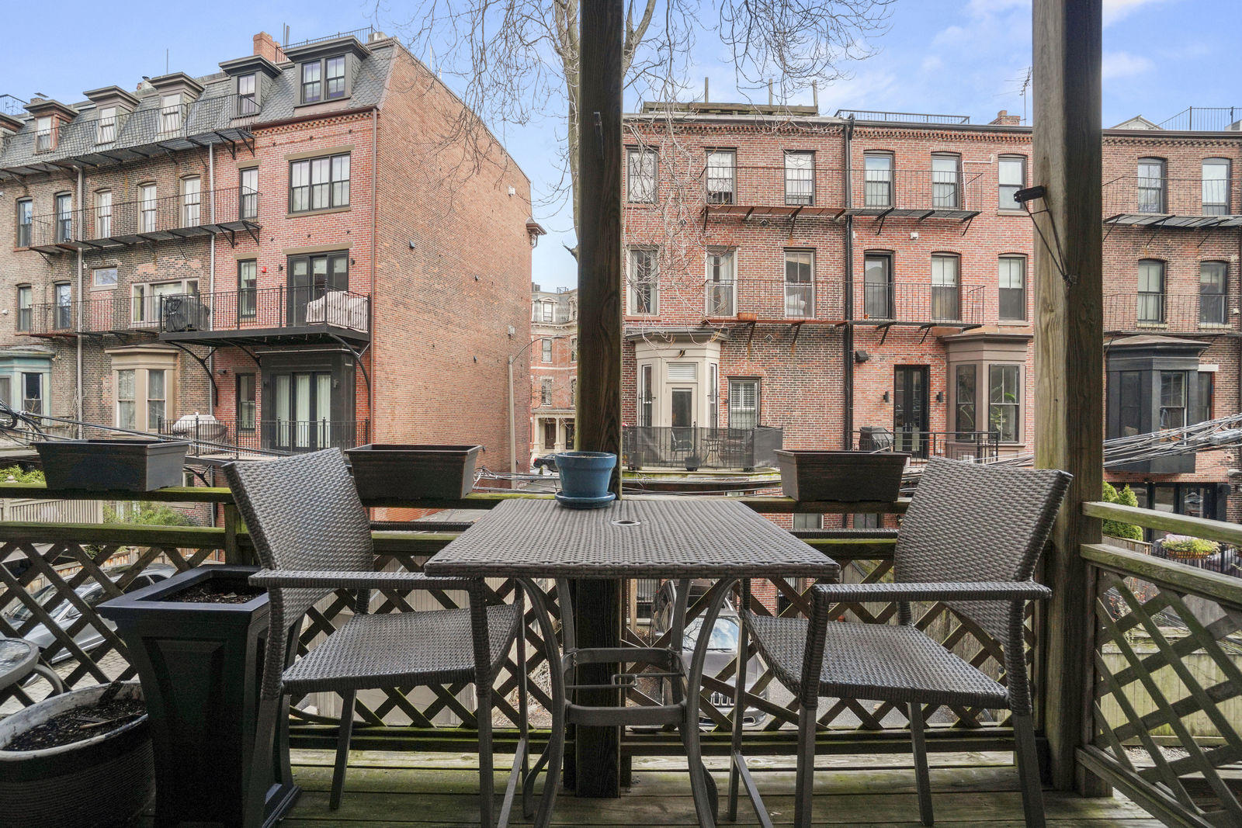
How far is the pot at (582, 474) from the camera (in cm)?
158.5
